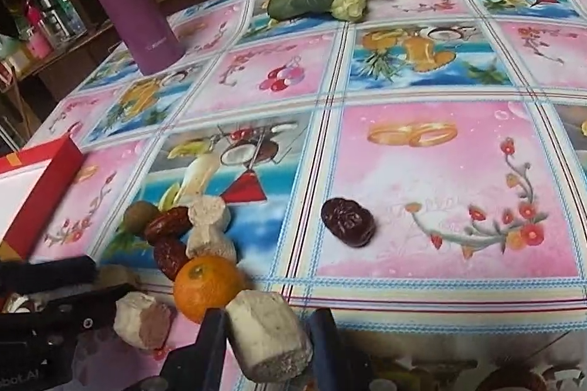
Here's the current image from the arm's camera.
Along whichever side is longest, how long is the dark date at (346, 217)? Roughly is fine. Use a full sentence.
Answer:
The real-world length of the dark date at (346, 217) comes to approximately 3 centimeters.
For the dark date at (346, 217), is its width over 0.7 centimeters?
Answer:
Yes
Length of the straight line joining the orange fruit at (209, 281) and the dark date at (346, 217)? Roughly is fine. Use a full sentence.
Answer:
From the orange fruit at (209, 281) to the dark date at (346, 217) it is 6 centimeters.
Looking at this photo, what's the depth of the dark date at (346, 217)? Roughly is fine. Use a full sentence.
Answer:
In camera coordinates, the dark date at (346, 217) has a depth of 15 centimeters.
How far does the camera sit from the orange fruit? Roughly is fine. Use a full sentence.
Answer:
In camera coordinates, the orange fruit has a depth of 14 centimeters.
